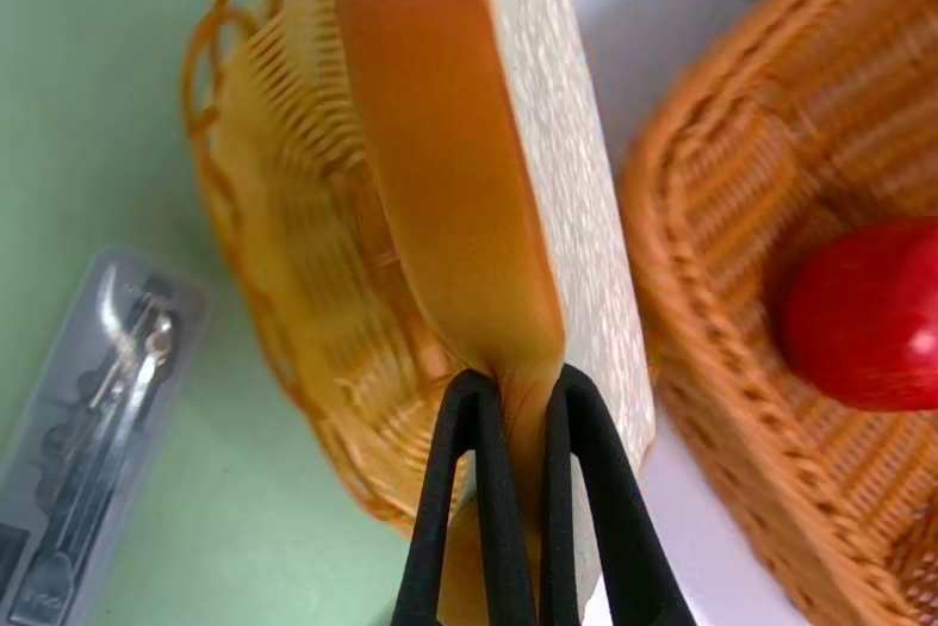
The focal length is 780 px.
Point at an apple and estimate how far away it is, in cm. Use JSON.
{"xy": [896, 310], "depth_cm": 28.0}
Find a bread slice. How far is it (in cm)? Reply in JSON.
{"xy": [467, 62], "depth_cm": 9.7}
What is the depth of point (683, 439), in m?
0.332
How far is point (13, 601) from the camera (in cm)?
20.2
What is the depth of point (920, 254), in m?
0.280
